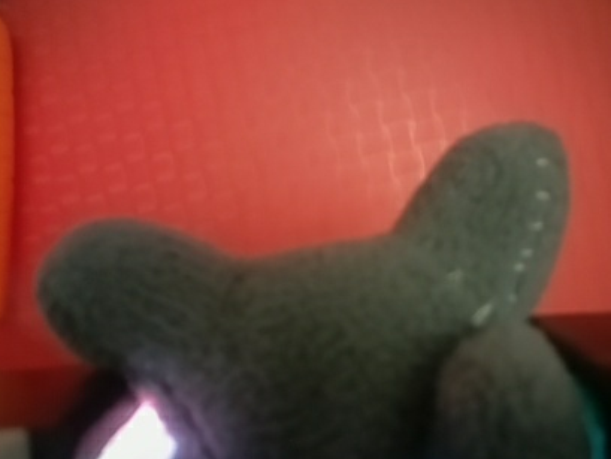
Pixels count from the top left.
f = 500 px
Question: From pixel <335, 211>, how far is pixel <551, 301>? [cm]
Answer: 7.7 cm.

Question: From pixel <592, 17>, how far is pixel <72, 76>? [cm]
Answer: 17.2 cm.

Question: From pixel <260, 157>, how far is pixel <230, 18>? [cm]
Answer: 4.6 cm.

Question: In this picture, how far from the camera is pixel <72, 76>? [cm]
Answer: 16.2 cm.

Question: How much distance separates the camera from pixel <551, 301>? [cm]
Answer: 15.5 cm.

